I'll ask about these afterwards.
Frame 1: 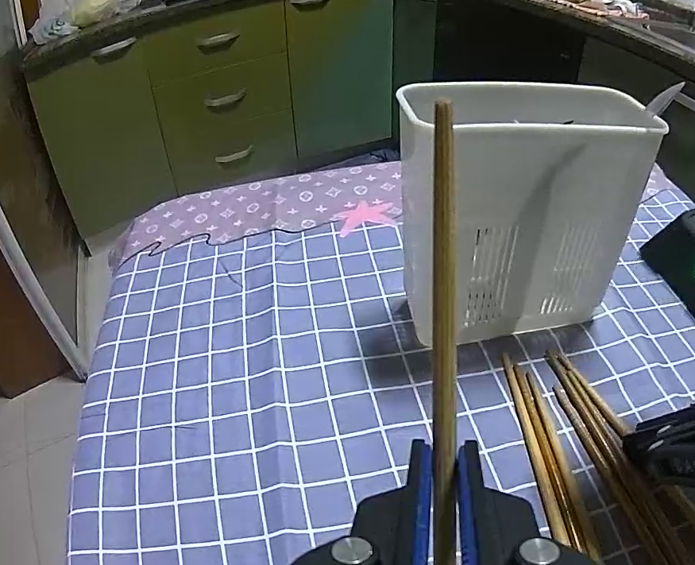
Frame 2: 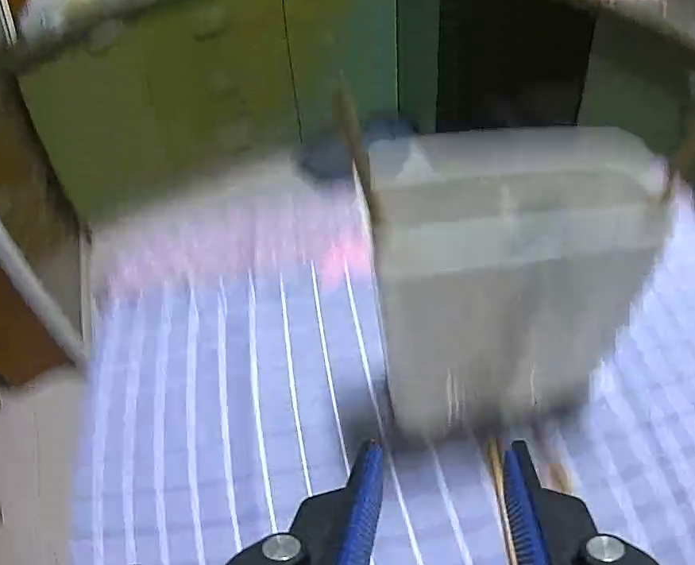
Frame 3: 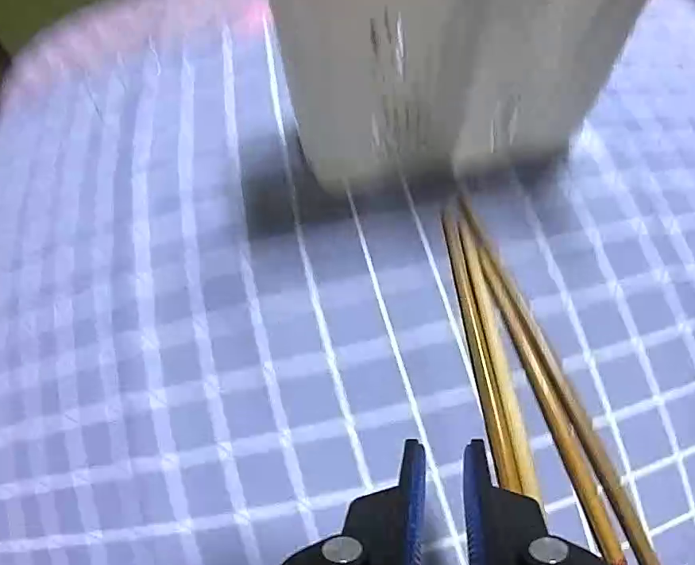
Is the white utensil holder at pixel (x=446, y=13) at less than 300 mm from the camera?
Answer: Yes.
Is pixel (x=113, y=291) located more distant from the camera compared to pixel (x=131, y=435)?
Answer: Yes.
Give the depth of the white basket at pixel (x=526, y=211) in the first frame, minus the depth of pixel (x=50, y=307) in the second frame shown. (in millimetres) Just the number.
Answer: -850
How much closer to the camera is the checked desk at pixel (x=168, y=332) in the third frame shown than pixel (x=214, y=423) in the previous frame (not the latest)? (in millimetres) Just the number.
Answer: 109
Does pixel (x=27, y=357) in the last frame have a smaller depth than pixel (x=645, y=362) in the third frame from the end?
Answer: Yes.
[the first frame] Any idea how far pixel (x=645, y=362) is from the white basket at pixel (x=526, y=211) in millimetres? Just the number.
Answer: 149
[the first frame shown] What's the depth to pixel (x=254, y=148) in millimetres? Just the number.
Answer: 1747
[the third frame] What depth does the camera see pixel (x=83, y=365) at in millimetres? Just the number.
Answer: 209
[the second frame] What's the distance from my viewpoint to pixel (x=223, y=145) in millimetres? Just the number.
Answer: 1685
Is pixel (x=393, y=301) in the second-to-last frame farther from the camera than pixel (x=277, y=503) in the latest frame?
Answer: Yes.
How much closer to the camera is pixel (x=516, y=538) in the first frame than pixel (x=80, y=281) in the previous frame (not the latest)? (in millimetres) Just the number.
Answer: 1383
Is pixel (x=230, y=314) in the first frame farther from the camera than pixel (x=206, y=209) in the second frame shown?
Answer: No.
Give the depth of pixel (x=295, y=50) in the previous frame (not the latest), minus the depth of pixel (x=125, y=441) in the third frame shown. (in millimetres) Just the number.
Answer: 1343
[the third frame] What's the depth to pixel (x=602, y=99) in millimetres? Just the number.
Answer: 250
